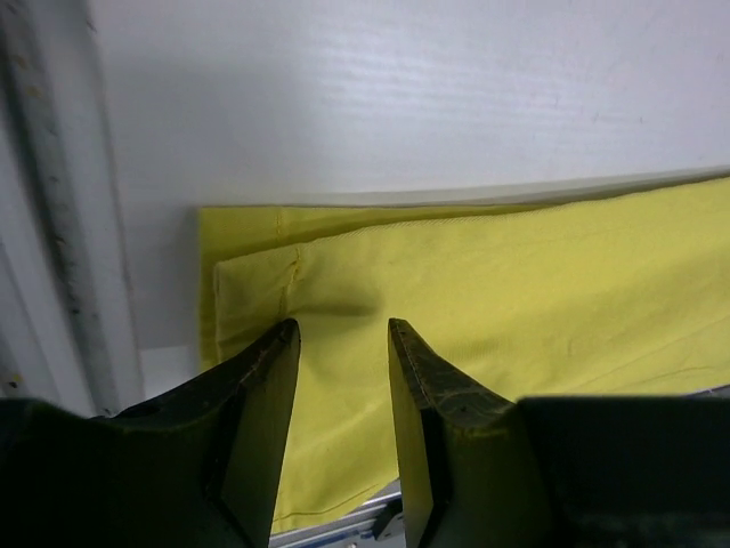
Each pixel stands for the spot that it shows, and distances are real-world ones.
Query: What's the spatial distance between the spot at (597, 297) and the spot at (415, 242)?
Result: around 110 millimetres
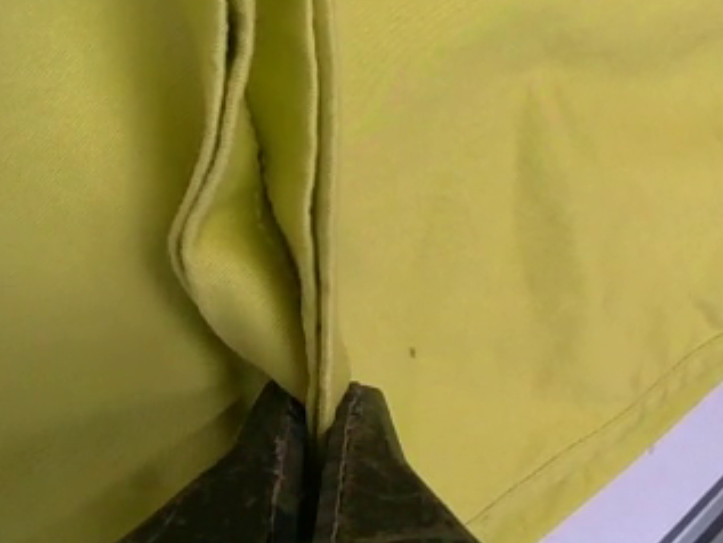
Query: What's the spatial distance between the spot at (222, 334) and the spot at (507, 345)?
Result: around 85 millimetres
